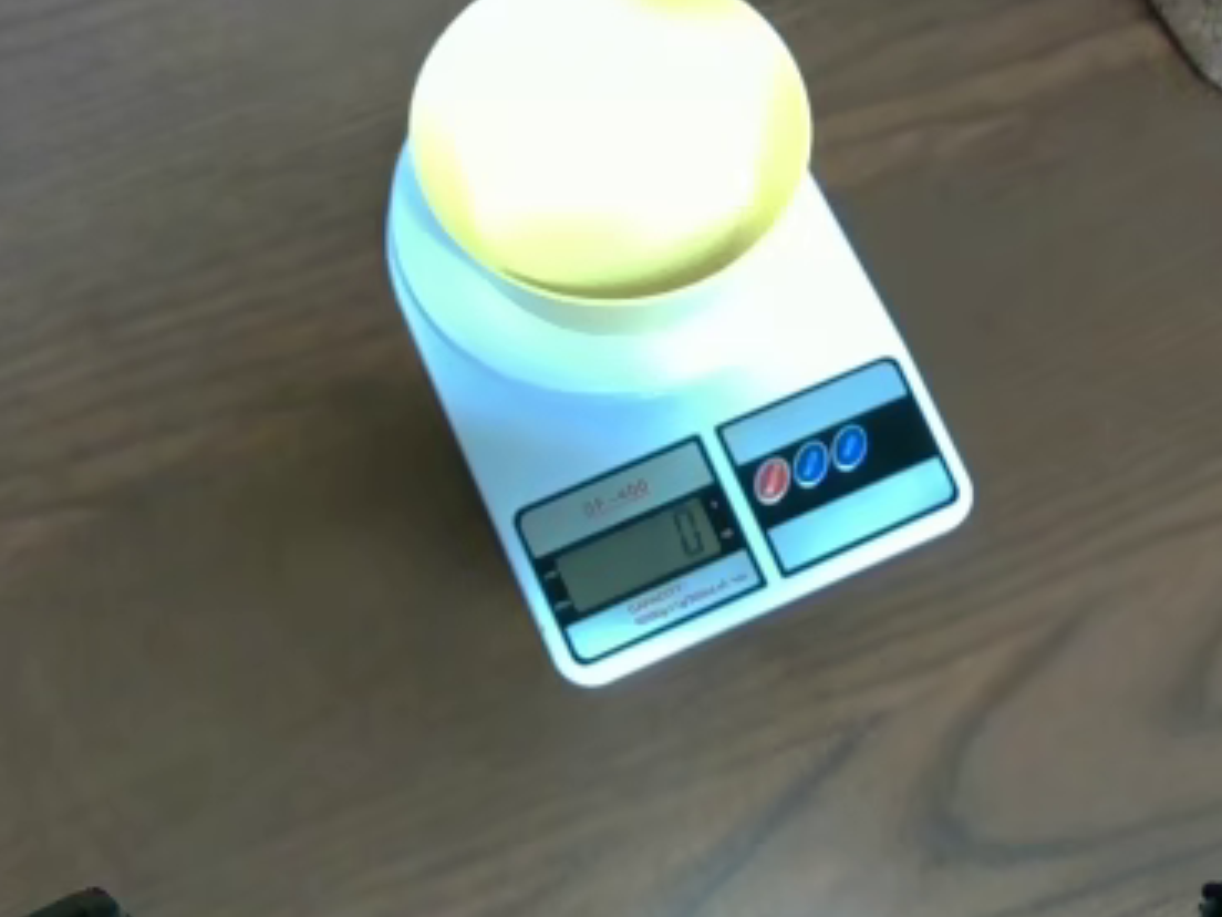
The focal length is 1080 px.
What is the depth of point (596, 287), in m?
0.352
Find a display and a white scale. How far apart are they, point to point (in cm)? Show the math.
Display: at (662, 543), depth ≈ 35.3 cm
White scale: at (715, 463), depth ≈ 35.8 cm
Difference across the image ≈ 3.2 cm
Depth difference = 35.8 - 35.3 = 0.5 cm
Straight-line distance = √(difference across the image² + depth difference²) = √(3.2² + 0.5²) = 3.2 cm
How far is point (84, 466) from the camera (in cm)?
37.6
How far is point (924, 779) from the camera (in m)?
0.354
